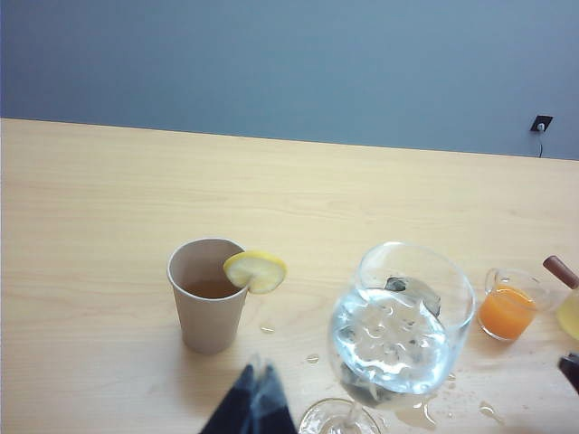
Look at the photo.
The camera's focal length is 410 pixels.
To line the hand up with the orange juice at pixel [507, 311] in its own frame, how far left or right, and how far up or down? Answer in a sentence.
To center the orange juice at pixel [507, 311] on the tool axis, the gripper moves 23.1cm right and 22.1cm down.
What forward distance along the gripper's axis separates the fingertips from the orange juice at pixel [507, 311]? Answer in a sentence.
To be level with the orange juice at pixel [507, 311], the gripper must still advance 27.4cm.
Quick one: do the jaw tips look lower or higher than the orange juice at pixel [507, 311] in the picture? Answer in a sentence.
The jaw tips are lower in the picture.
